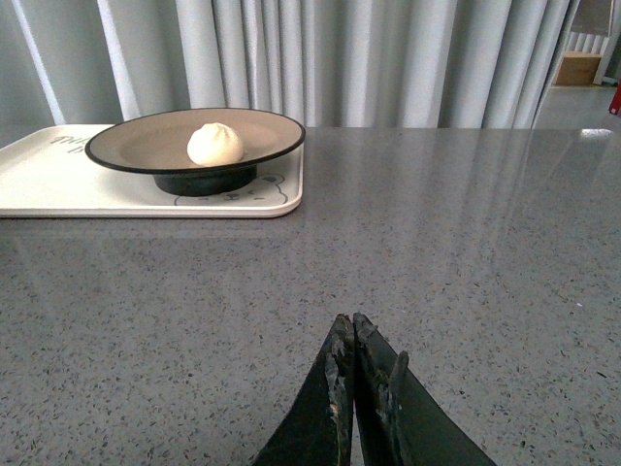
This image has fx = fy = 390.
Is it the case that point <507, 46> lies farther from the camera than point <545, 286>? Reply YES or NO. YES
i need the depth for point <603, 237>
Report lengths in centimeters. Round it. 34cm
Quick check: how far is point <426, 17> from point <603, 237>? Report lengths in centimeters. Round it. 40cm
